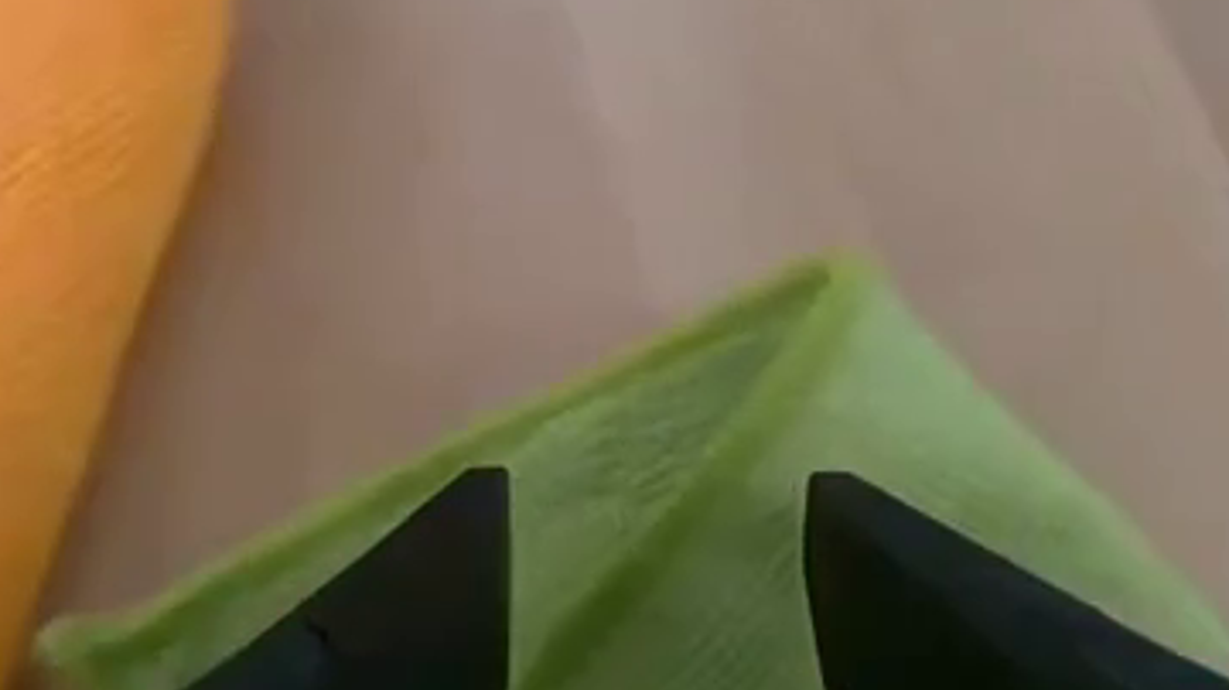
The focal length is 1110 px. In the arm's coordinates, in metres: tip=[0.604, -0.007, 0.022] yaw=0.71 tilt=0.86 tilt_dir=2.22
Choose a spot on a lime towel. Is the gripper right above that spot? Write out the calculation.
Lime towel: at (681, 619)
Where the gripper would land: (656, 580)
Gap right in the picture: about 0.003 m
Gap up in the picture: about -0.004 m
Picture right, in the arm's axes = (cos(yaw), sin(yaw)) = (cos(0.71), sin(0.71)) = (0.758, 0.652)
Picture up, in the arm's axes = (-sin(yaw), cos(yaw)) = (-0.652, 0.758)
Move = gap right * picture right + gap up * picture up = 0.003 * (0.758, 0.652) + (-0.004) * (-0.652, 0.758) = (0.005, -0.001) m
New position = tip + move = (0.604, -0.007) + (0.005, -0.001) = (0.609, -0.008) m
Length of the move = sqrt(0.005^2 + (-0.001)^2) = 0.005 m
Lined up (within 0.02 m)? 0.005 < 0.02, so yes
